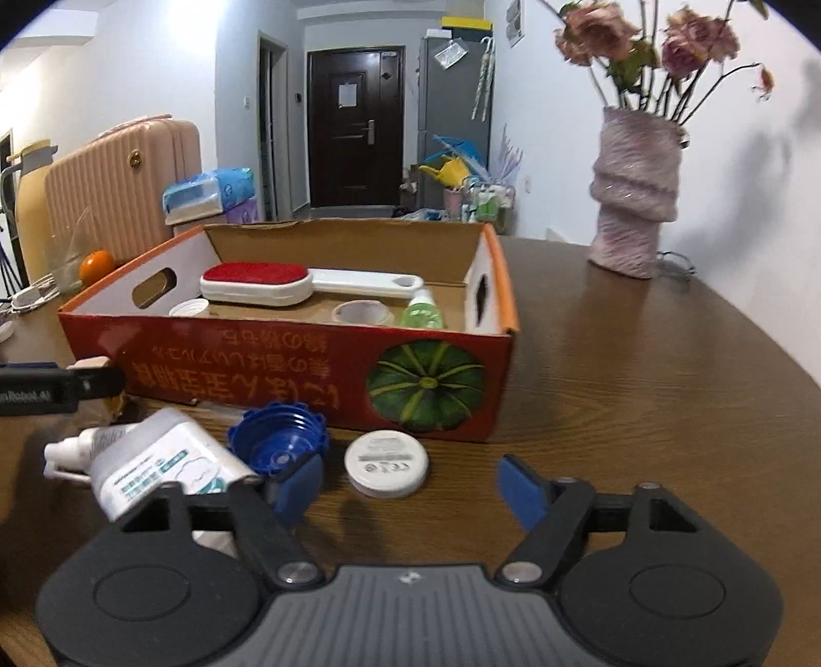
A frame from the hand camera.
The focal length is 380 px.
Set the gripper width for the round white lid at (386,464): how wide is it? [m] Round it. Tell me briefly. About 0.04 metres, judging by the image.
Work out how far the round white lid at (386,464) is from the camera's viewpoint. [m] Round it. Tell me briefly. It's roughly 0.18 metres from the lens.
